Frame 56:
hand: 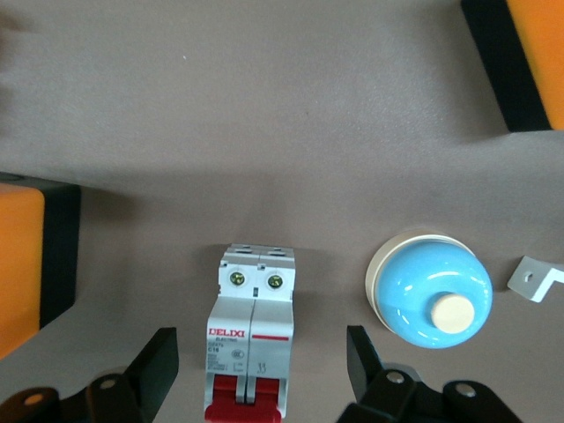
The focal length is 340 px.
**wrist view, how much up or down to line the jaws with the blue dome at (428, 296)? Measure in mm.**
20 mm up

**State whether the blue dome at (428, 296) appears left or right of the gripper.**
Right

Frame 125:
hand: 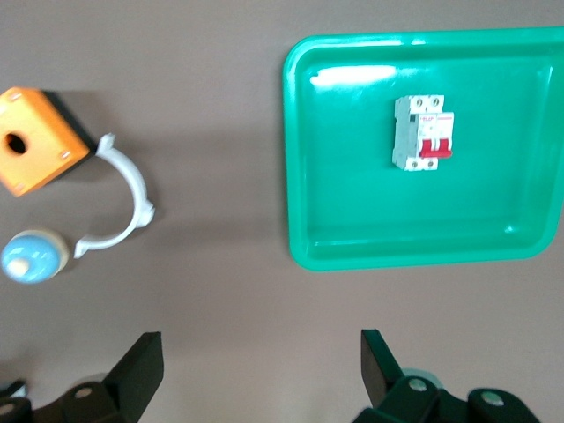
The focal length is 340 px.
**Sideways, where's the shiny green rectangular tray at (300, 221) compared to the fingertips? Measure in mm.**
32 mm right

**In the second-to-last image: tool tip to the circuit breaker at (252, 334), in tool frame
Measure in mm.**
2 mm left, 14 mm up and 26 mm back

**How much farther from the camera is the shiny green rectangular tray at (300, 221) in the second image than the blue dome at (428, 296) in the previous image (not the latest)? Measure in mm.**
250 mm

